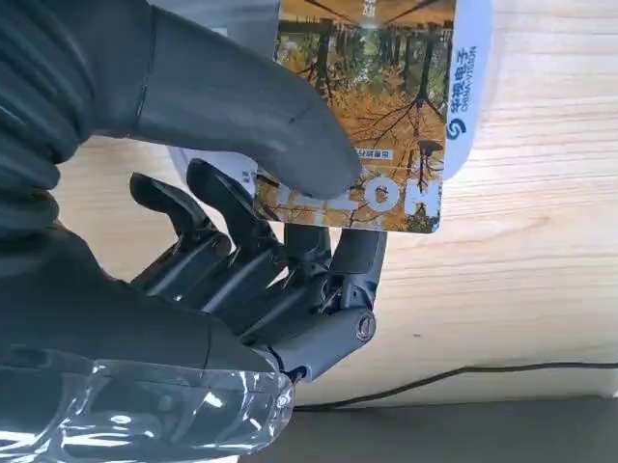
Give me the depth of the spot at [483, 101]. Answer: 18.4 centimetres
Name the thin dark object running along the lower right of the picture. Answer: It is a black cable.
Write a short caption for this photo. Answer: Robot hand holding a card
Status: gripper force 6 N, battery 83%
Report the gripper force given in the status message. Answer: The gripper force is 6 N.
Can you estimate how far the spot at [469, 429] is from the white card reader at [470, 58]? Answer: 32.8 centimetres
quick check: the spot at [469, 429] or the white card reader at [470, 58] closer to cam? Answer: the white card reader at [470, 58]
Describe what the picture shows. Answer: A dark robotic hand holds a card printed with autumn trees over a white rounded device on a light wooden surface.
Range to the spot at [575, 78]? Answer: 17.4 centimetres
